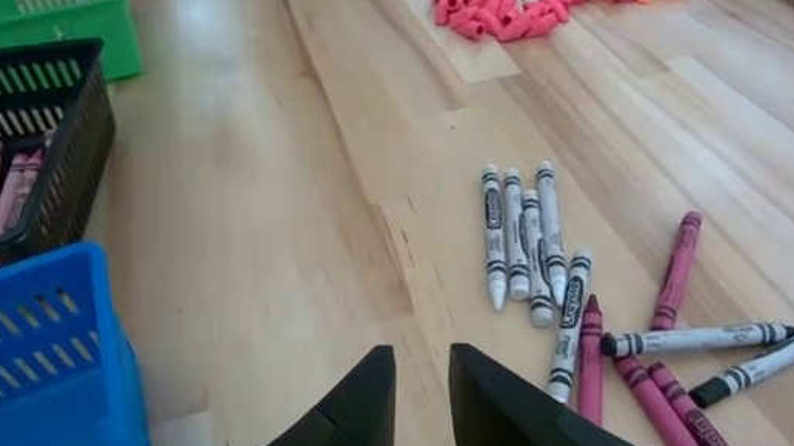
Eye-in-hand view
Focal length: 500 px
If the gripper swept sideways toward the white crayon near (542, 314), which of its sides, right or left, would the gripper reach first, as seen from the camera? -> Left.
Counting pixel columns from the left edge, does the blue slotted plastic basket near (11, 356) come before the middle column? -> Yes.
Is the white crayon in the direction the gripper goes when it moves left in the camera image? -> No.
